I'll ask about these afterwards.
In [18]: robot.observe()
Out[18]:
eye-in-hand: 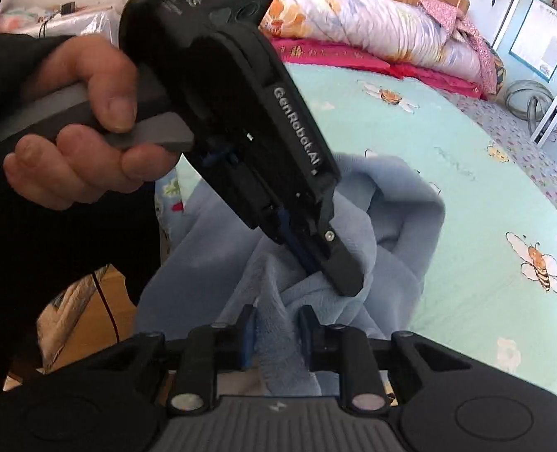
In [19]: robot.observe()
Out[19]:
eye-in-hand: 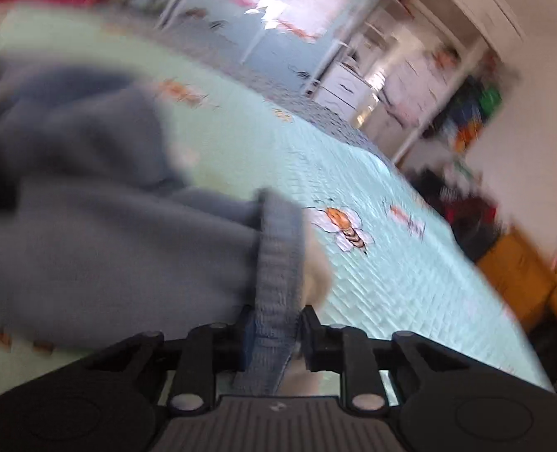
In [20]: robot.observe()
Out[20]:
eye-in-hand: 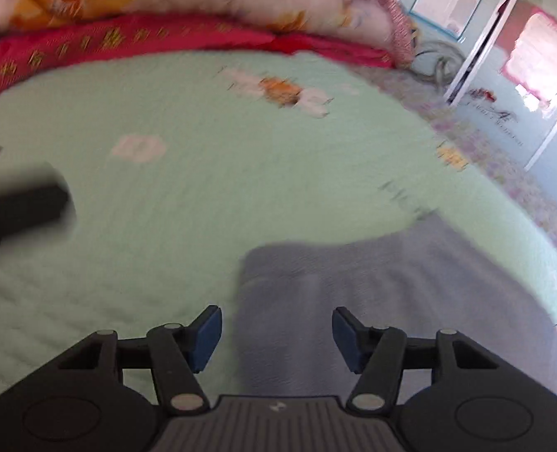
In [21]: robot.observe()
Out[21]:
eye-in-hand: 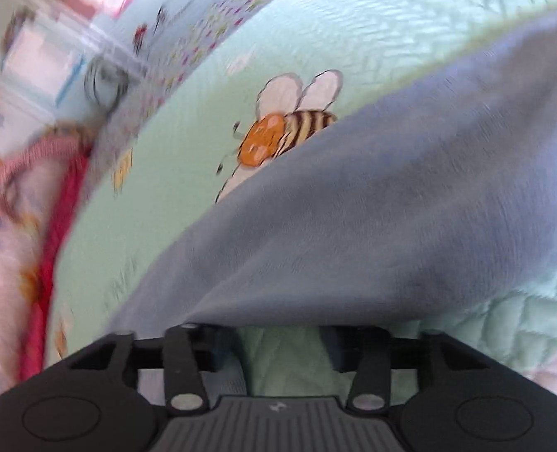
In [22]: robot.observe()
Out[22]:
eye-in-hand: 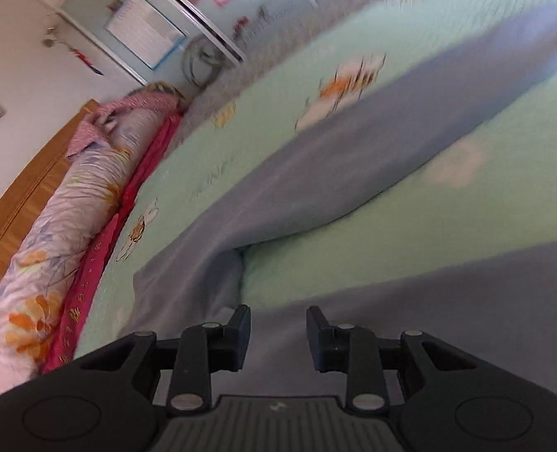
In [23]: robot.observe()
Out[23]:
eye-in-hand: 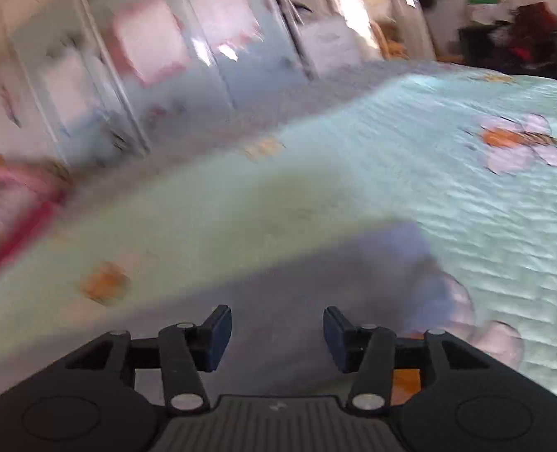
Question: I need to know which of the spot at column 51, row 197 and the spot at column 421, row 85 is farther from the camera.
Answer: The spot at column 51, row 197

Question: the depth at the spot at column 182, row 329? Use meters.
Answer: 0.088 m

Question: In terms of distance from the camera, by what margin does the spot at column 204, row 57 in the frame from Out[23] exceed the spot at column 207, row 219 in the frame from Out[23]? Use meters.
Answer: 1.395 m

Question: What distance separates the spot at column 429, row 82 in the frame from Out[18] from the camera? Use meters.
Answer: 1.048 m

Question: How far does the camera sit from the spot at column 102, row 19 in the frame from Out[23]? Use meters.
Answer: 1.523 m

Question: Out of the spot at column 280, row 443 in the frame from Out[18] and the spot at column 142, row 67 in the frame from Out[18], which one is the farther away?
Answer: The spot at column 142, row 67 in the frame from Out[18]

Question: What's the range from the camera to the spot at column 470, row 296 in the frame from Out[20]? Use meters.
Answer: 0.261 m

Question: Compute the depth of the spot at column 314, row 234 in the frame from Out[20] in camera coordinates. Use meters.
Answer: 0.247 m

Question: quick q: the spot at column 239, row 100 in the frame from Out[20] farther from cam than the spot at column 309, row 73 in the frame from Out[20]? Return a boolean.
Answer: False

